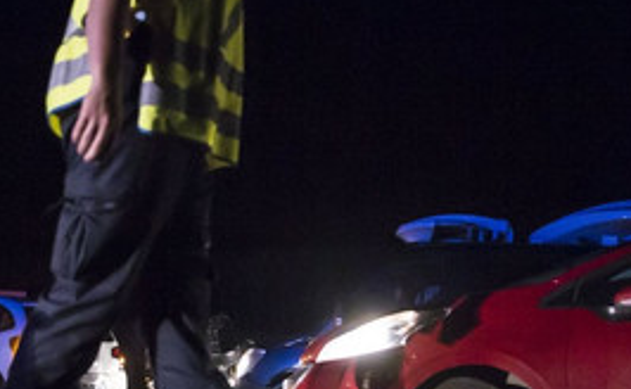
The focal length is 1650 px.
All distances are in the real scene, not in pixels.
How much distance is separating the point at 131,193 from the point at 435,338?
362cm

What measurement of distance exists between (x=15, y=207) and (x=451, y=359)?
38234 millimetres

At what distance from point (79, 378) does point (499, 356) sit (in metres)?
3.49

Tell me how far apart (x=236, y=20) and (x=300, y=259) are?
2592 cm

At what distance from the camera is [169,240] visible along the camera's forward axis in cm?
454

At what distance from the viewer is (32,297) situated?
19.2 metres

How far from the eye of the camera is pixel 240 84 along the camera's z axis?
4639 millimetres

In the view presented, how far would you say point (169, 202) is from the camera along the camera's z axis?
4.40 m

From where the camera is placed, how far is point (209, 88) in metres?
4.48

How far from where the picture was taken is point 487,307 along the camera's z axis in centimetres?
773

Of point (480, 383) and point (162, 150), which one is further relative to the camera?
point (480, 383)

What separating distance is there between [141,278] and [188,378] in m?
0.30

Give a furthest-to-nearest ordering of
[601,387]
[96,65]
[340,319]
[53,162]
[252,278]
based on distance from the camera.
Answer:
[53,162], [252,278], [340,319], [601,387], [96,65]

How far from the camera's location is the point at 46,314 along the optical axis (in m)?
4.37

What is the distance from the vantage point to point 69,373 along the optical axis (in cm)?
436

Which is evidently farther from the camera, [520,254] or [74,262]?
[520,254]

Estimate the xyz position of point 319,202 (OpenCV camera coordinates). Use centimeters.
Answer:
(8, 19, 3854)

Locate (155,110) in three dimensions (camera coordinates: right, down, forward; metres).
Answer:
(-0.42, -0.22, 4.32)

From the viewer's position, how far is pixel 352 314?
1363 cm

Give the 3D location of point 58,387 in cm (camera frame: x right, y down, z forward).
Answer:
(-67, 51, 437)

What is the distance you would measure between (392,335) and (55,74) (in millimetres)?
3904

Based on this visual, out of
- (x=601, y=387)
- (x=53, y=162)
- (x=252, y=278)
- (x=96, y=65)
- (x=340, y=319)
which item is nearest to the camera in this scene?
(x=96, y=65)

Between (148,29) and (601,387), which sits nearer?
(148,29)
